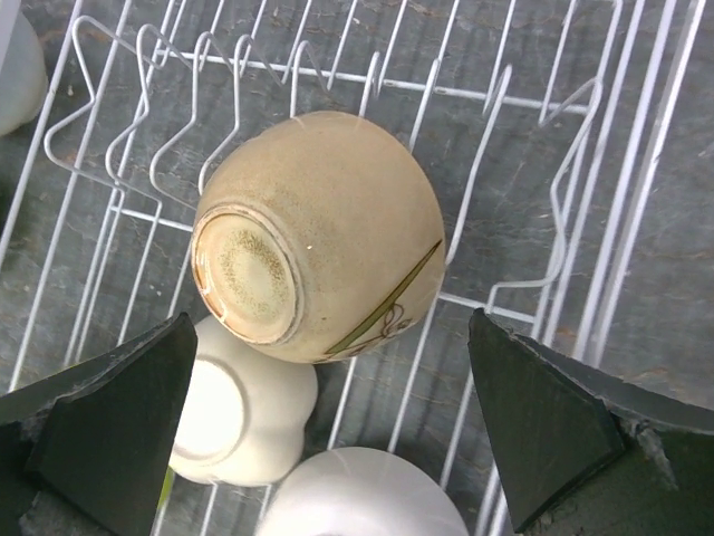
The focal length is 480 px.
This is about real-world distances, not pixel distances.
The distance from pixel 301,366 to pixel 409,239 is 0.104 m.
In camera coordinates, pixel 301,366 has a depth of 0.254 m.
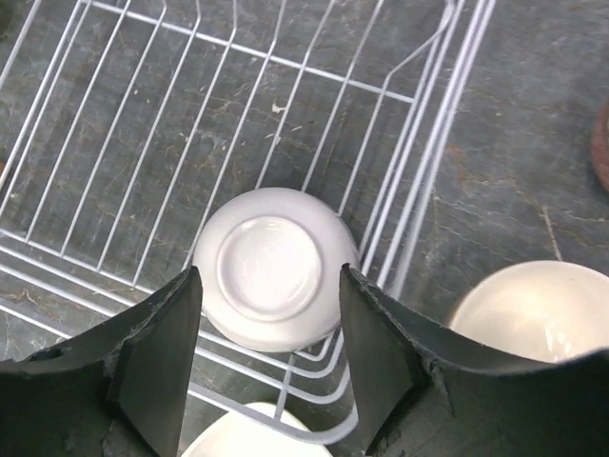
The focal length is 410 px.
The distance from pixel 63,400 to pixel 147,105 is 0.317 m.
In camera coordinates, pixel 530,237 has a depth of 0.305 m.
